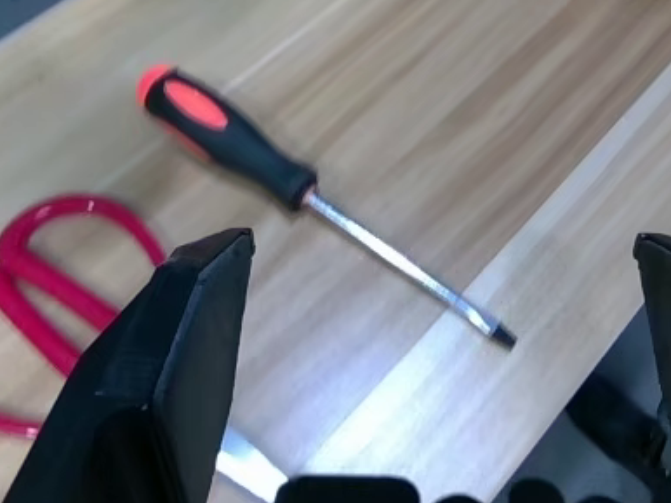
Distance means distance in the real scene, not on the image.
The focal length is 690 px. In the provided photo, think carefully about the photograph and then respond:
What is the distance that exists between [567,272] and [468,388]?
60 mm

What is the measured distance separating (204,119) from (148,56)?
0.205ft

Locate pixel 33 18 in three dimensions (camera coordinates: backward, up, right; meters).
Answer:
(-0.324, 0.107, -0.138)

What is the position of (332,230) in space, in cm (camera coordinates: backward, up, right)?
(-26.9, 0.8, -0.1)

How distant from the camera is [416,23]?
12.35 inches

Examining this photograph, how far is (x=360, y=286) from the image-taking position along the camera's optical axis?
0.257m

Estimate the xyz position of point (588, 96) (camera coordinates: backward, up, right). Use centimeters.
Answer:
(-29.0, 6.8, 11.1)

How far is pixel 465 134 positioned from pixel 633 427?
56.3cm

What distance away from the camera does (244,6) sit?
324 millimetres

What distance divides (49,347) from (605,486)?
26.05 inches

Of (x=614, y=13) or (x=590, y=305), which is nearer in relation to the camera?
(x=590, y=305)

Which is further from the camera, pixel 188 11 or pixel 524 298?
pixel 188 11

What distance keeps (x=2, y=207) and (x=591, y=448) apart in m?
0.670

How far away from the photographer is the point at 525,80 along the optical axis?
0.296m

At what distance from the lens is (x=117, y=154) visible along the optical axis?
0.954 ft

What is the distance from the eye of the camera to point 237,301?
122 millimetres

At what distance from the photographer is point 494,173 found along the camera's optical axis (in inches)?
10.86

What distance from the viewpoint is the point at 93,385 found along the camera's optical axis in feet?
0.284

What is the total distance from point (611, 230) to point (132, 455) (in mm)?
221

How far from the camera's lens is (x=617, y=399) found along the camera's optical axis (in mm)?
747
